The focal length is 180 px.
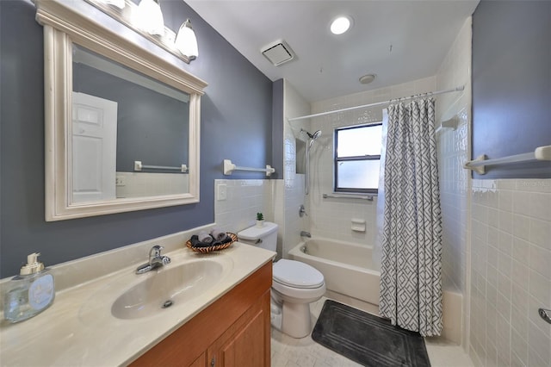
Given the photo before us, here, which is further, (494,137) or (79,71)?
(494,137)

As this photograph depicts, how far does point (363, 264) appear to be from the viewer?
2.15 metres

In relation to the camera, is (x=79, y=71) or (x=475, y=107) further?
(x=475, y=107)

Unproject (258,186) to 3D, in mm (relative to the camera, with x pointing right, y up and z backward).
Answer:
(-165, -30, -1744)

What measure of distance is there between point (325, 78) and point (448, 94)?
1084 millimetres

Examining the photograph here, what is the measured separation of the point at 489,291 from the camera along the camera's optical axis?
38.7 inches

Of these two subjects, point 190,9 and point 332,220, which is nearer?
point 190,9

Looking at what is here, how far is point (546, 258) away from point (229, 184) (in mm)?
1596

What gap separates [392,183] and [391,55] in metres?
1.11

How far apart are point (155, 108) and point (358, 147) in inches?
87.3

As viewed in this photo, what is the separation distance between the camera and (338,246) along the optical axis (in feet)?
7.48

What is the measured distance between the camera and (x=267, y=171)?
182cm

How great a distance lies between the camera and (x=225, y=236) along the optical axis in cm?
108

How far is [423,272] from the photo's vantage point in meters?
1.34

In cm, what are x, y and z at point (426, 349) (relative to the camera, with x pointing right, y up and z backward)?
(108, -118, -127)

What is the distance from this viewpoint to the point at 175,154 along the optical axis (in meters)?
1.08

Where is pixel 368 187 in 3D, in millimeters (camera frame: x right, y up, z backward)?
(1191, -50, -2289)

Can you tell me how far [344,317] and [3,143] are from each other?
7.24 feet

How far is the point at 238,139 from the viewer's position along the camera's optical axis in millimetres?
1519

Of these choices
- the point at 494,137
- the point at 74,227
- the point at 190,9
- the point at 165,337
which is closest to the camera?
the point at 165,337

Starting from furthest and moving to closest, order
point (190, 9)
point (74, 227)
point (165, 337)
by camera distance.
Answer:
point (190, 9)
point (74, 227)
point (165, 337)

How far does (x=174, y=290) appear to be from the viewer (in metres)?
0.87

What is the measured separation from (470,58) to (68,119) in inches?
87.2
